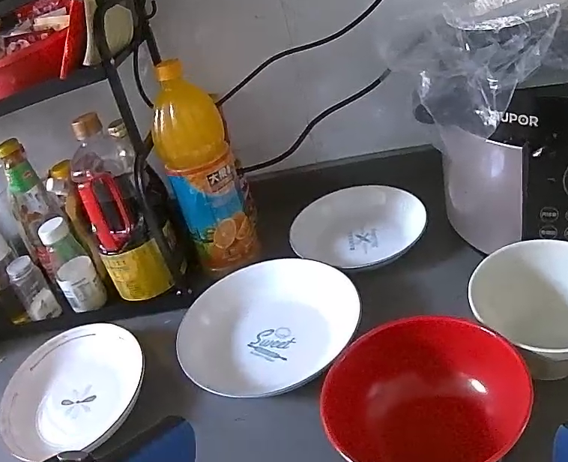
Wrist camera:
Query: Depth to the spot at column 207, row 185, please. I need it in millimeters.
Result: 626
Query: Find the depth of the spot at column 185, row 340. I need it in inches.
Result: 23.2
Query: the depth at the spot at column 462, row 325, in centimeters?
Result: 44.7
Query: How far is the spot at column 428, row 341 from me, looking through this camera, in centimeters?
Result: 46.5
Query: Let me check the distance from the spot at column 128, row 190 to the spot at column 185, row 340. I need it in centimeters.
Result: 18.5
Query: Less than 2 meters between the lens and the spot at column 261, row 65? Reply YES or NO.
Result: YES
